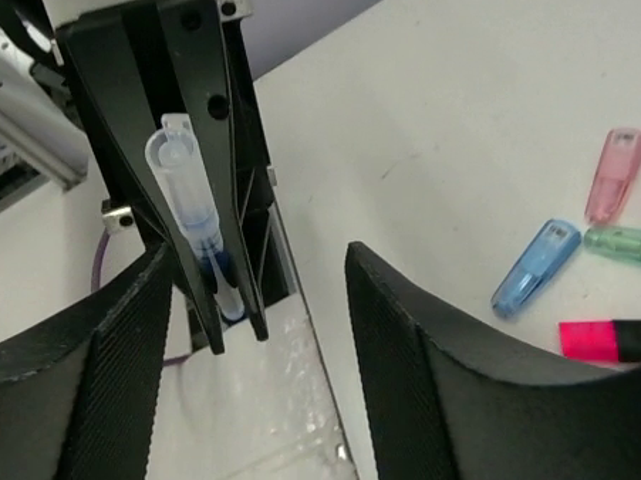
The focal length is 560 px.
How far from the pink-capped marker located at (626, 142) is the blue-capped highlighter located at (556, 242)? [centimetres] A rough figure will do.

10 cm

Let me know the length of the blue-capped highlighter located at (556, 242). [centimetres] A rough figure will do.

9 cm

